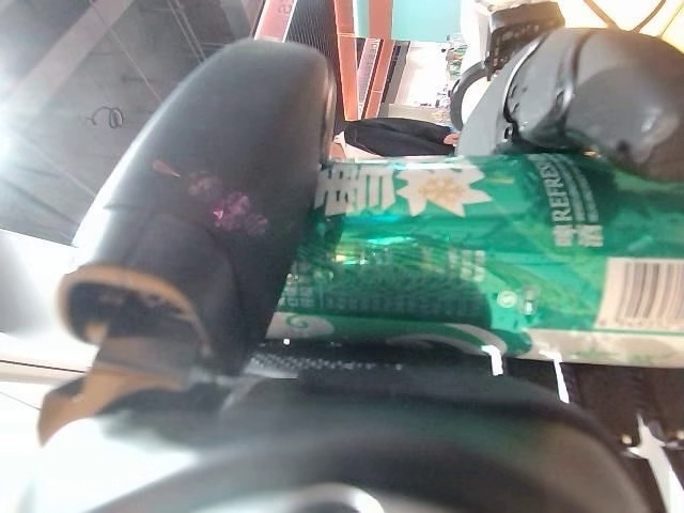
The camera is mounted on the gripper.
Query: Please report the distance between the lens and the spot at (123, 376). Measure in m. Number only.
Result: 0.048
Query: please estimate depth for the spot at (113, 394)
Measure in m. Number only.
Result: 0.048
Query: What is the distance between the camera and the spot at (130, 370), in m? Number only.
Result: 0.048
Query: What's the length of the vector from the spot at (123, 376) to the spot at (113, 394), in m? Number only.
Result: 0.003
